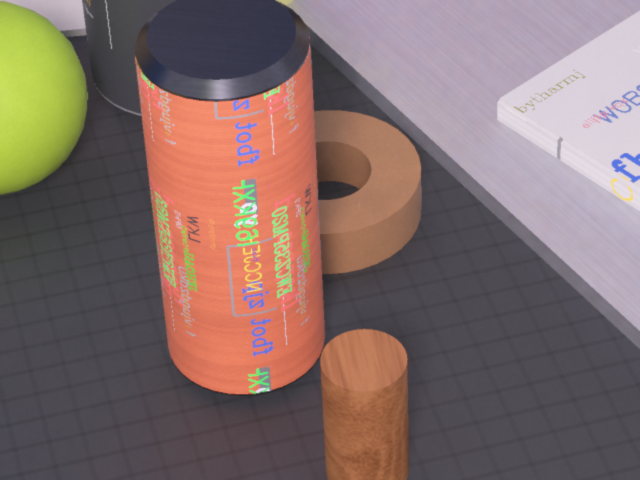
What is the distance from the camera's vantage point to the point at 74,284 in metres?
0.813

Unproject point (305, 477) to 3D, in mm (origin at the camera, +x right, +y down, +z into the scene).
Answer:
(-5, 76, 743)

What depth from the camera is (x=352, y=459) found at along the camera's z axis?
72.3 centimetres

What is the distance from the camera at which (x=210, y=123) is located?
686mm

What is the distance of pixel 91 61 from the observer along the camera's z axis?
882mm

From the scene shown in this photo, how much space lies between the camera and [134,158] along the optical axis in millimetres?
863

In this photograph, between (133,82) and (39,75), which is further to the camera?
(133,82)

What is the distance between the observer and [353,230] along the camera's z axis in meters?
0.800

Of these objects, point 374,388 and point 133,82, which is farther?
point 133,82

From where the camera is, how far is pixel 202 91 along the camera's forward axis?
26.79 inches

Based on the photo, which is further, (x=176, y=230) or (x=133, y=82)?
(x=133, y=82)

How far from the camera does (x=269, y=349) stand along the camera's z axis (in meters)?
0.753

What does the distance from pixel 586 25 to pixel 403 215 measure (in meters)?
0.136

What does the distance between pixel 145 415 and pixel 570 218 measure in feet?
0.552

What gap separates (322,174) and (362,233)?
0.167 feet

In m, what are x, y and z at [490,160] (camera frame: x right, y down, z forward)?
(0.062, -0.029, 0.842)

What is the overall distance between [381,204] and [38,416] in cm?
14.1

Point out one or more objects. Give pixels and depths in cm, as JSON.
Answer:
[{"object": "cylinder", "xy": [365, 407], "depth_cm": 70.5}]
